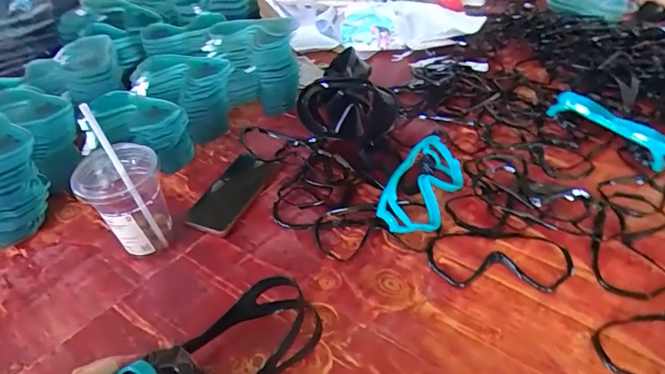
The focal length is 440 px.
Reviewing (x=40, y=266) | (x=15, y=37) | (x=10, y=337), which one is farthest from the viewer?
(x=15, y=37)

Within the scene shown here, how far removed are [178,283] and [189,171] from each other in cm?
20.4

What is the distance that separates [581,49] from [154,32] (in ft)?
2.644

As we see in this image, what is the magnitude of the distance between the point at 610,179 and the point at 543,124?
139 mm

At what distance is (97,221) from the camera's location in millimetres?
637

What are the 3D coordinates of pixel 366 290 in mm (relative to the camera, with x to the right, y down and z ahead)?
(40, 122, 517)

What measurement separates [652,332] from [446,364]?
21.8 centimetres

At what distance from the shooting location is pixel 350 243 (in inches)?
22.23

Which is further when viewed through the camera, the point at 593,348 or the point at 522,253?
the point at 522,253

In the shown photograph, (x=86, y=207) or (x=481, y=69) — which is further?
(x=481, y=69)

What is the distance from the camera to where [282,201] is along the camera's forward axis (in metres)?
0.610

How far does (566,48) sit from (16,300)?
964 mm

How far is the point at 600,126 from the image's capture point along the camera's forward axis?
0.661 meters

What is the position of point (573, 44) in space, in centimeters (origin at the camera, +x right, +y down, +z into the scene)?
(46.2, -27.3, 84.1)

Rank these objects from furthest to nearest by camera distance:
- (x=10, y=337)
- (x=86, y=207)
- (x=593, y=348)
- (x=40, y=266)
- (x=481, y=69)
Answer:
1. (x=481, y=69)
2. (x=86, y=207)
3. (x=40, y=266)
4. (x=10, y=337)
5. (x=593, y=348)

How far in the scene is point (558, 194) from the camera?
1.899 ft

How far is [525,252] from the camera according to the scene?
539 millimetres

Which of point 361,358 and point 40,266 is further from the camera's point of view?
point 40,266

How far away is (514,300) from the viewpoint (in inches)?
19.33

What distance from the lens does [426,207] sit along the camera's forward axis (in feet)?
1.900

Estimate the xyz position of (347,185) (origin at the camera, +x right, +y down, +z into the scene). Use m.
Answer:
(0.021, -0.001, 0.622)

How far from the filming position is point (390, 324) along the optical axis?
0.481 meters

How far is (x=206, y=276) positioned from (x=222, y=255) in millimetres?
34
